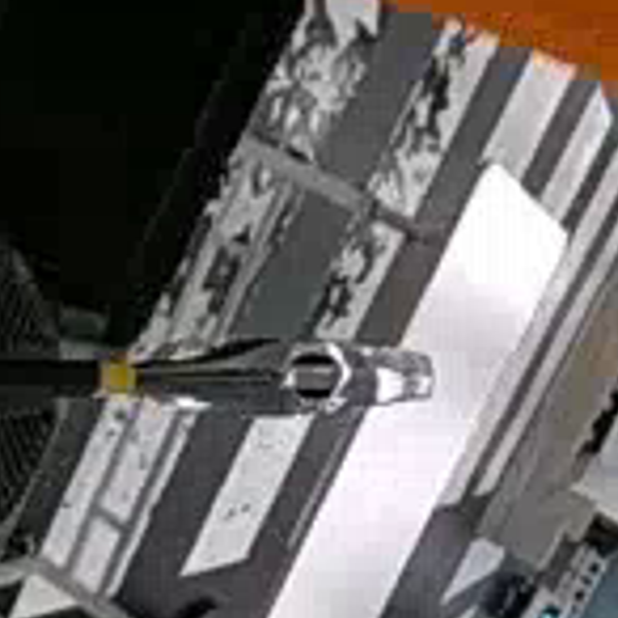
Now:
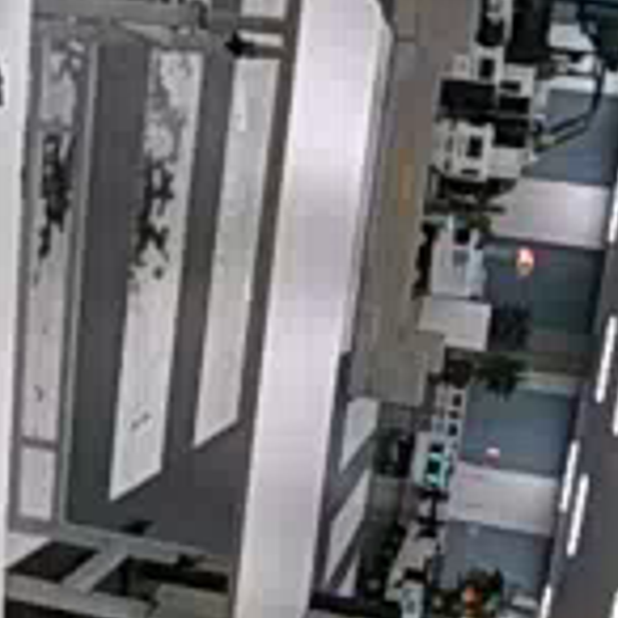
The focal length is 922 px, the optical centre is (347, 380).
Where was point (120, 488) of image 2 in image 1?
[195, 567]
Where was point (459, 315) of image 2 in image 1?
out of view
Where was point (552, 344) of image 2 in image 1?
out of view
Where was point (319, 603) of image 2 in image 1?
out of view
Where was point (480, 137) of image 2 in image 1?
out of view
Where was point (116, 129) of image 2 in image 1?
[307, 245]
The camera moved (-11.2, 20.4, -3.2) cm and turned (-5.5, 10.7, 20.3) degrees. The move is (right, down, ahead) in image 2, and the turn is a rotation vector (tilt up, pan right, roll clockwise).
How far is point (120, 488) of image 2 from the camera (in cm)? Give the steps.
In image 1: (195, 567)
Lens distortion: small
Corrected for the turn = (195, 567) rotated by (5.5, -10.7, -20.3) degrees = (81, 556)
Shift in y = 556 − 488 = 68 px
Pixels from centre = 556 − 380 = 176 px
Depth = (focal length × move down − pixels from centre × move ahead) ÷ shift = (922 × 20.4 − 176 × (-3.2)) ÷ 68 = (18808.8 − (-563.2)) ÷ 68 = 19372 ÷ 68 = 284.9 cm
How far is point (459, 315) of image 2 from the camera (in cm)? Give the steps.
In image 1: out of view, so can't triangulate
Depth by eye ≈ 1124.8 cm
